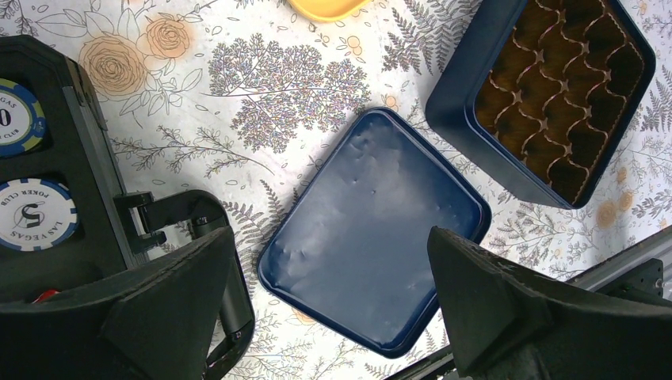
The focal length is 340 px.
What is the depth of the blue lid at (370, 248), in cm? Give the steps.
Physical span ≈ 19.4 cm
Edge pixels: (321, 322), (437, 152)
Span in the image = √((437 - 321)² + (322 - 152)²) = 206 px
Depth = focal length × physical span / span in the image = 340 × 19.4 / 206 = 32.0 cm
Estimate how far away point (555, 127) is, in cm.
33.6
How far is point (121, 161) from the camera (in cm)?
23.6
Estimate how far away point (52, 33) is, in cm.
21.2
